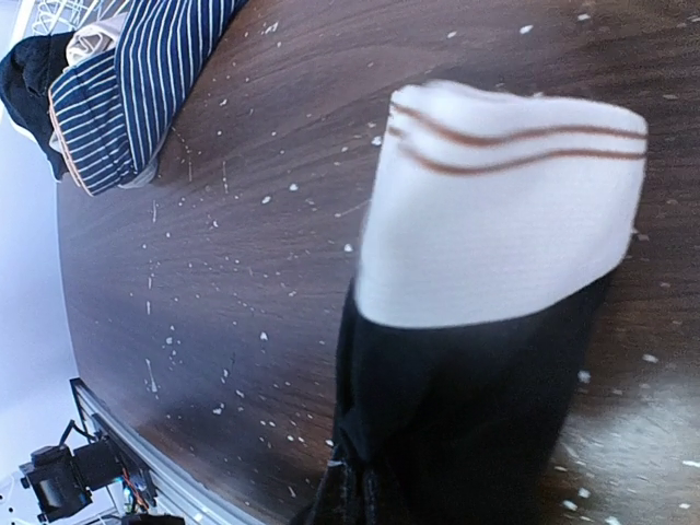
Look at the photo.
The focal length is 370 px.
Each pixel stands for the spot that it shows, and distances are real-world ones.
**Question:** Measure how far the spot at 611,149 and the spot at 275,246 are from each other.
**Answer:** approx 0.146m

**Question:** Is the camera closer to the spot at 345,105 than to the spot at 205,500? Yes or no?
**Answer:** yes

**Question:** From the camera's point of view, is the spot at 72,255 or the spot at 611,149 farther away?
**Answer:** The farther one is the spot at 72,255.

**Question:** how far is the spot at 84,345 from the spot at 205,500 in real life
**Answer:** Looks like 0.304m.

